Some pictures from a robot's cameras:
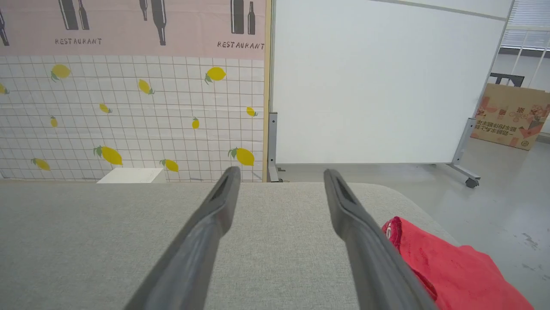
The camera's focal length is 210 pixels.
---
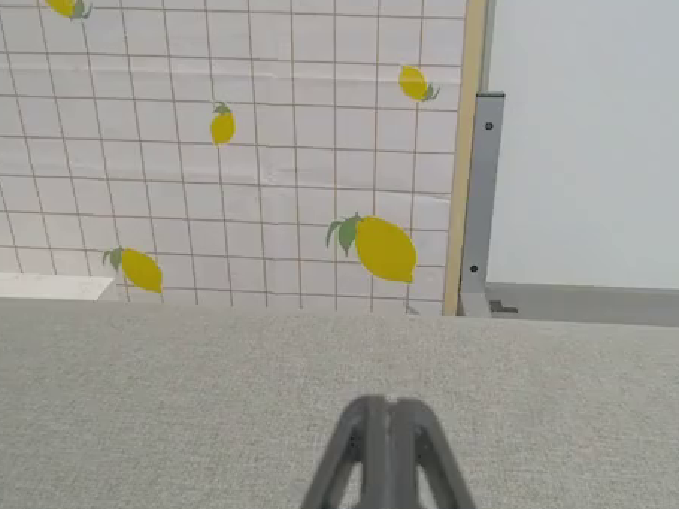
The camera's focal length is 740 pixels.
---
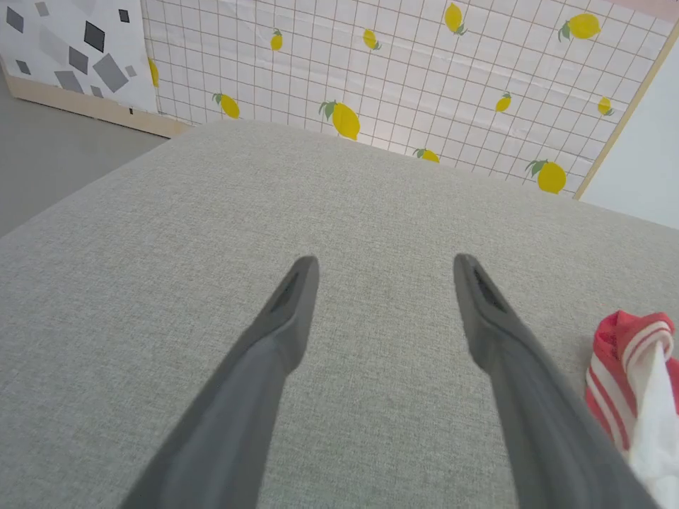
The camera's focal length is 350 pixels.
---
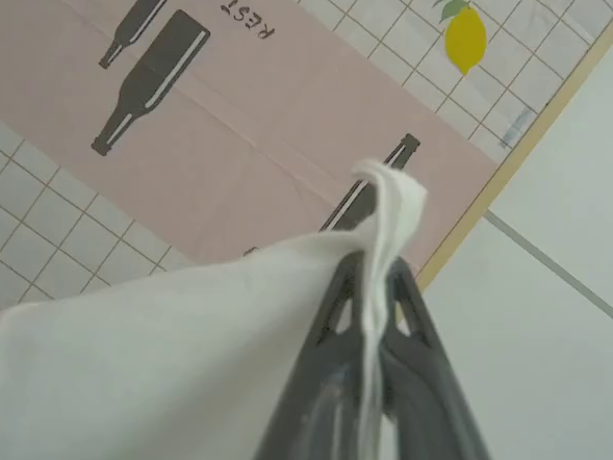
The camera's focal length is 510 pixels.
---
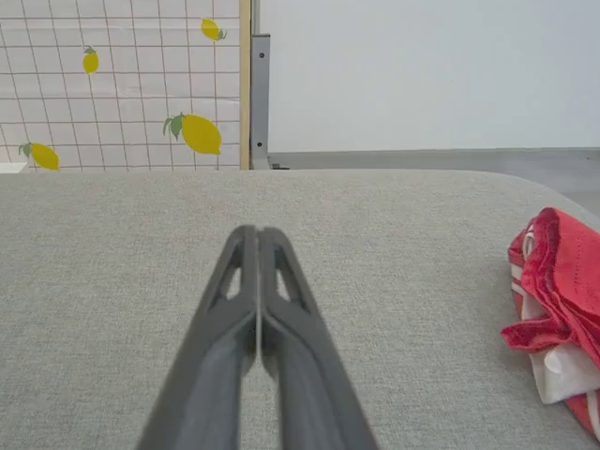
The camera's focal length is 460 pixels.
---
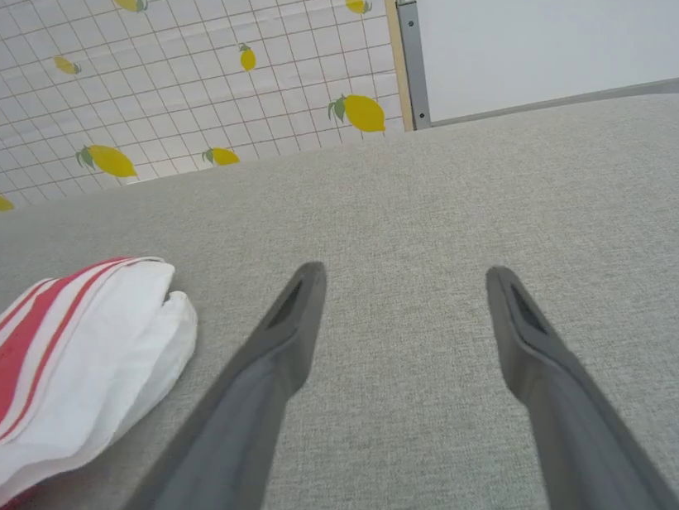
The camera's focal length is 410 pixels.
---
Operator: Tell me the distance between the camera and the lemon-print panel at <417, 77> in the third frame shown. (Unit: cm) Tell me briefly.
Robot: It's 81.1 cm away.
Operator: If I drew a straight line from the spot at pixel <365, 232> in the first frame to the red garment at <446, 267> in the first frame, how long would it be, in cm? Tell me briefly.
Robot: About 28.7 cm apart.
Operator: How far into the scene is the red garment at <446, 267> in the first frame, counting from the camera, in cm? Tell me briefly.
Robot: 25.8 cm from the camera.
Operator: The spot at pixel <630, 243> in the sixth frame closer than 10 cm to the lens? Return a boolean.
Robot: False
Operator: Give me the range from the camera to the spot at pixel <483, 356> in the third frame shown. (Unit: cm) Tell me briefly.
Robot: About 8.0 cm from the camera.
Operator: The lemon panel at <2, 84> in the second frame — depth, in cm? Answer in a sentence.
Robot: The lemon panel at <2, 84> in the second frame sits about 92.9 cm away.
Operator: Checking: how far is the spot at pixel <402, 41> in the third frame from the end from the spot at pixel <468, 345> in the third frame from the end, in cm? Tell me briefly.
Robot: Approximately 46.6 cm.
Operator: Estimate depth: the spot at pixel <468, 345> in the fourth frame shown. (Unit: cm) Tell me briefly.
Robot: Roughly 77.7 cm from the viewpoint.
